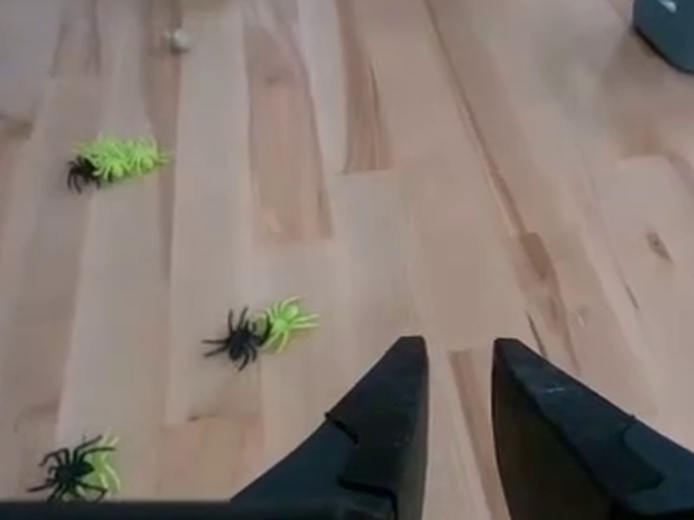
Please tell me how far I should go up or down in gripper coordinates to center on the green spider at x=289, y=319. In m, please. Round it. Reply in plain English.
The TCP, moving up or down in the gripper's frame to center on the green spider at x=289, y=319, needs to go 0.08 meters down.
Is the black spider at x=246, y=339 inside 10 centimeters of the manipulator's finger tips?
no
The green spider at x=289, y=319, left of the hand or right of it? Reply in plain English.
Aligning the TCP with the green spider at x=289, y=319 requires a shift to the left.
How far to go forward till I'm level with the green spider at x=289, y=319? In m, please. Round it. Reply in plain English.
The axial distance from the jaws to the green spider at x=289, y=319 is 0.18 meters.
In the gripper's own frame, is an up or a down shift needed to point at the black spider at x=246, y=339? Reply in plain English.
For pointing at the black spider at x=246, y=339, the required vertical shift in the gripper's own frame is down.
